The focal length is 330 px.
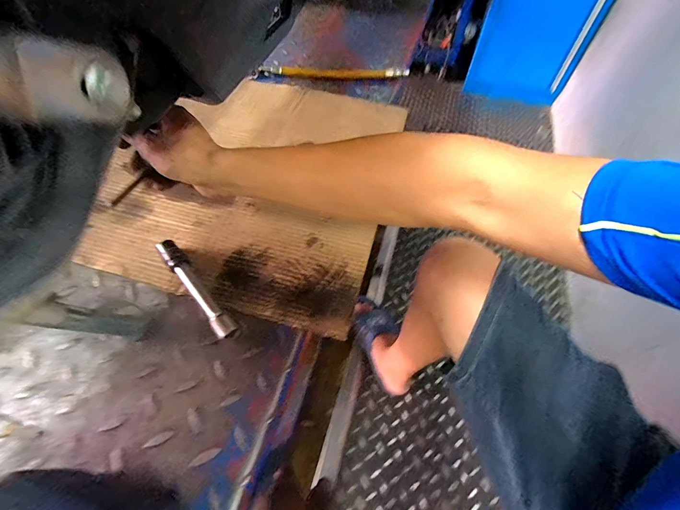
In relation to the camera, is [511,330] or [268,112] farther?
[268,112]

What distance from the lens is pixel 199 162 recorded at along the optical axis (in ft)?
1.11

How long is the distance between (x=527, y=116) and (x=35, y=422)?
1.95 metres

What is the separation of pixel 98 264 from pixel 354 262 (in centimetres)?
30.1

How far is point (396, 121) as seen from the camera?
1.818 feet

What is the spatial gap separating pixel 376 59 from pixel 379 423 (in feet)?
3.03

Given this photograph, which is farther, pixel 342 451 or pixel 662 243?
pixel 342 451

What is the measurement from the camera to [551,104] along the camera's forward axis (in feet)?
5.22

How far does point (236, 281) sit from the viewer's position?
379 millimetres

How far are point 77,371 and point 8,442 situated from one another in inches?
2.76

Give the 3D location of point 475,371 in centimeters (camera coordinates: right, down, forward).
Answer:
(18.5, 15.8, 44.7)

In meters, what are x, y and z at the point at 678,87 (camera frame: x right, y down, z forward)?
(1.274, -0.631, 1.234)

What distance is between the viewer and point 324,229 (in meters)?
0.42

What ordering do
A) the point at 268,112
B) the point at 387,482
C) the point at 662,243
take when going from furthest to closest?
the point at 387,482, the point at 268,112, the point at 662,243

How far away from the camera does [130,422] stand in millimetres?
297

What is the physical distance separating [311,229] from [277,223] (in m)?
0.04

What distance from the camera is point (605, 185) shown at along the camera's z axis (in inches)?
8.50

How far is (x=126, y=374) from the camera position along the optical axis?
322mm

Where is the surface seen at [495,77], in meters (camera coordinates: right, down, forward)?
(0.766, -0.872, 1.614)

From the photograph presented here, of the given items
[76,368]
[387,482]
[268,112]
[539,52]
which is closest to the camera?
[76,368]

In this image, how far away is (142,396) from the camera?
0.31 metres

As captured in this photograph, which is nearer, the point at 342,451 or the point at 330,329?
the point at 330,329

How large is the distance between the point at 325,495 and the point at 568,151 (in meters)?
1.77
